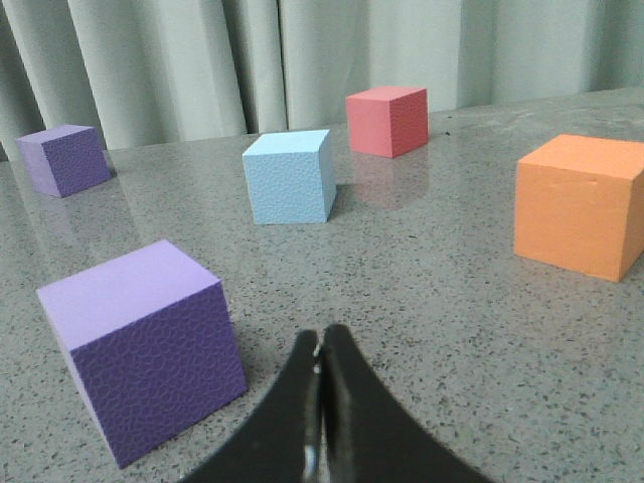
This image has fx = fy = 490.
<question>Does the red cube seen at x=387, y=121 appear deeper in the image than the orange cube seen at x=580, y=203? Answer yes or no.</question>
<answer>yes</answer>
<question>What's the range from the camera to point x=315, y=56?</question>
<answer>~0.65m</answer>
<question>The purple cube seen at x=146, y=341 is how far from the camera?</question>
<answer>~0.19m</answer>
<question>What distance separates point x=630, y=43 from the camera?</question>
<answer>~0.68m</answer>
